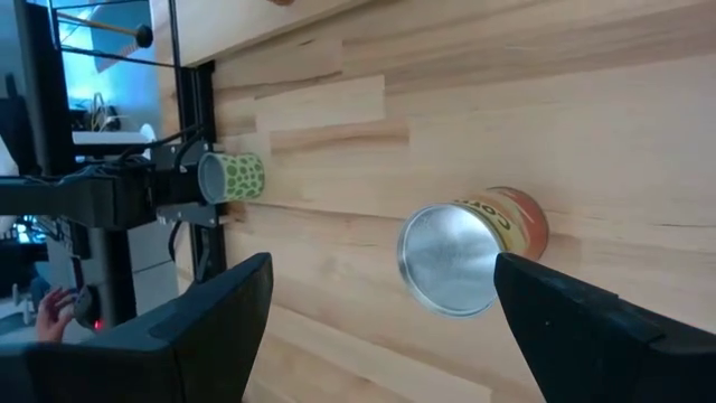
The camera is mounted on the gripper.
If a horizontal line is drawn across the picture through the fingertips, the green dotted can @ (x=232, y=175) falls above it.
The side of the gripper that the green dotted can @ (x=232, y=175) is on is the left.
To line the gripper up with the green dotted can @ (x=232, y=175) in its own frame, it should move 6.2 inches to the left and 2.6 inches down.
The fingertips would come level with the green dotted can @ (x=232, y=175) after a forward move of 12.9 inches.
